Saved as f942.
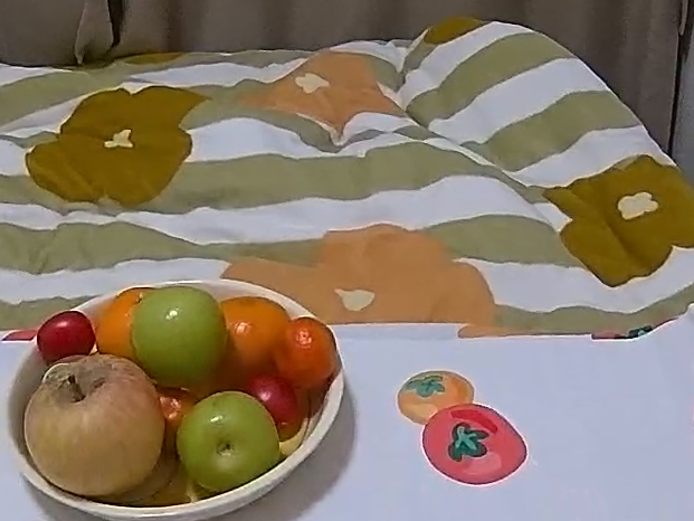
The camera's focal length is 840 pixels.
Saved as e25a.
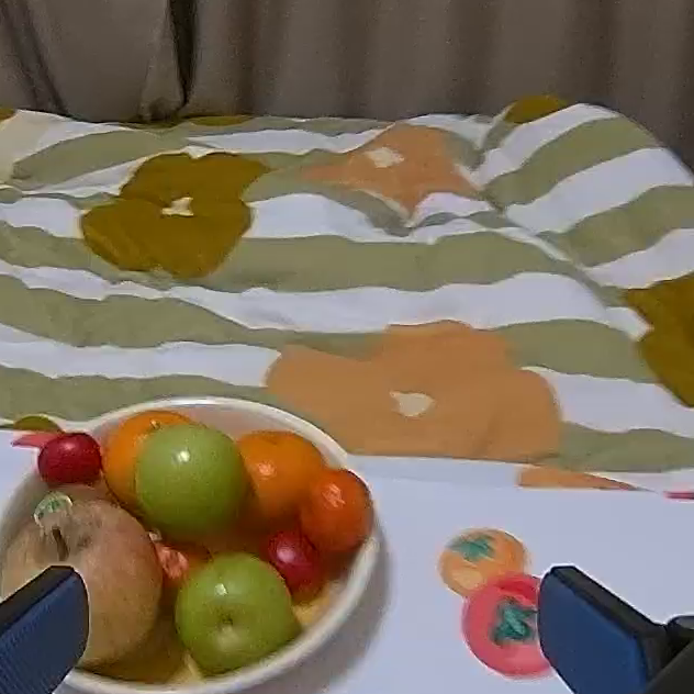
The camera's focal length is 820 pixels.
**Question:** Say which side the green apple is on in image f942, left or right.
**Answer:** left

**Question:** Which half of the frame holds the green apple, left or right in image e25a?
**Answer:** left

